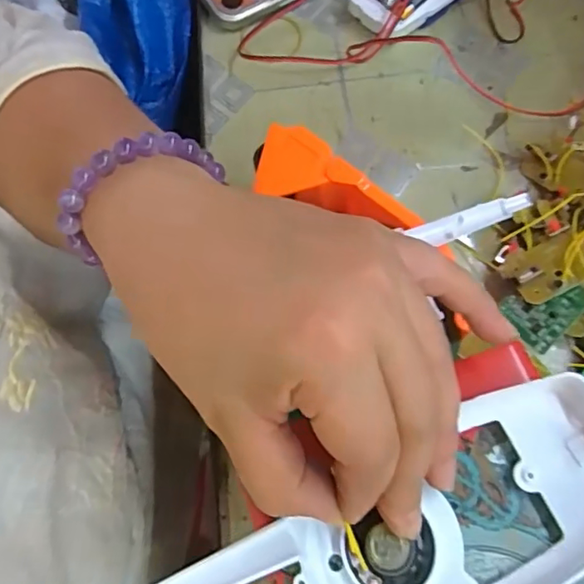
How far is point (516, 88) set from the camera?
0.36 meters

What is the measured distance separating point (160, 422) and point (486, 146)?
0.29 metres

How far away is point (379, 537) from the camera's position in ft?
0.59

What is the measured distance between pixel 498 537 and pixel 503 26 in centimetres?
33.7

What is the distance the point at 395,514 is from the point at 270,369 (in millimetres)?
69

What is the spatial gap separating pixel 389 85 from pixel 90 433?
29.0cm

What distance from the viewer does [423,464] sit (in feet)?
0.55

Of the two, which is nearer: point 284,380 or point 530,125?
point 284,380

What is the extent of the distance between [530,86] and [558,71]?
0.03 m

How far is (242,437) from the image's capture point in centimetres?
16.0

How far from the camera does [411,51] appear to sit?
0.37 m

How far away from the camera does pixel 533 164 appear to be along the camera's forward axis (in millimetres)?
331

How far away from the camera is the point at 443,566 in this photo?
18.7cm

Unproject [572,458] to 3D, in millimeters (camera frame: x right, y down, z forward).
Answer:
(96, 55, 191)

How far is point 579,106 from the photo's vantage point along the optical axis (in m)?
0.34

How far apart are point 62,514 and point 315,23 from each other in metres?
0.36

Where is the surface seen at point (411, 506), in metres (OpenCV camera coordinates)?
(0.037, 0.064, 0.174)

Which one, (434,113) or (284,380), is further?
(434,113)

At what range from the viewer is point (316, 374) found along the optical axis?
135mm

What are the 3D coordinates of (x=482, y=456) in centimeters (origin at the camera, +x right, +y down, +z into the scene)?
(6.8, 5.6, 20.0)
